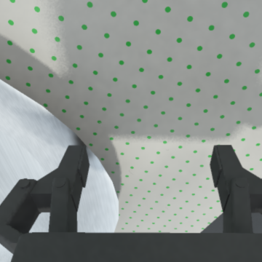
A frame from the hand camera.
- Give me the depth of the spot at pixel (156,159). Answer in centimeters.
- Roughly 17.2 centimeters
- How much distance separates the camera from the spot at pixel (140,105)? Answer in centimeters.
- Roughly 14.4 centimeters
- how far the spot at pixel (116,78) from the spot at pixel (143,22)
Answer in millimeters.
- Roughly 30 millimeters
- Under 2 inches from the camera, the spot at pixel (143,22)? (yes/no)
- No
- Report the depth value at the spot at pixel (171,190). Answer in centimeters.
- Roughly 19.3 centimeters
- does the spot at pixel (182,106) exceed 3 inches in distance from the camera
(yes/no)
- Yes
